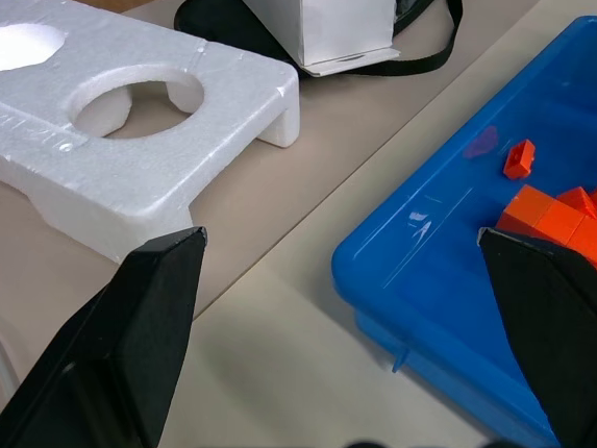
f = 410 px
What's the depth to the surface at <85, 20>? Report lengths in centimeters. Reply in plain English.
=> Seen from the camera, the surface at <85, 20> lies at a depth of 30.8 centimetres.
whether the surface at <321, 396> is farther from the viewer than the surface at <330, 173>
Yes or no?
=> No.
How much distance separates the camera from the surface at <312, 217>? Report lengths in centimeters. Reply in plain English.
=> The scene depth at the surface at <312, 217> is 26.9 centimetres.
